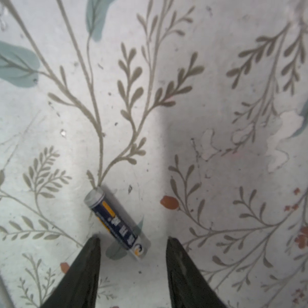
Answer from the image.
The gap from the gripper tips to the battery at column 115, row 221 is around 0.019 meters.
